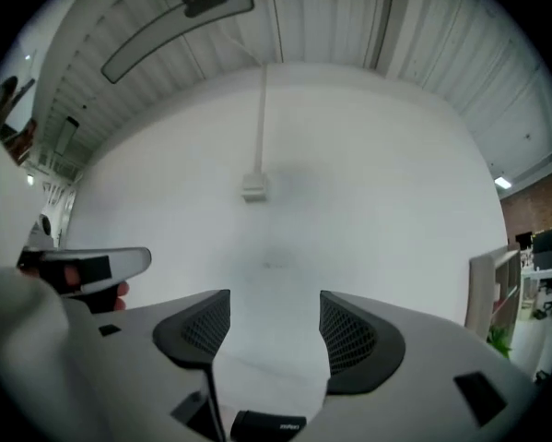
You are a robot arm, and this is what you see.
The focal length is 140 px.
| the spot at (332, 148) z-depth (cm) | 50.8 |
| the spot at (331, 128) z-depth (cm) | 53.5 |
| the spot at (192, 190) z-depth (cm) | 53.4 |
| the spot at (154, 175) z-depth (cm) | 59.8 |
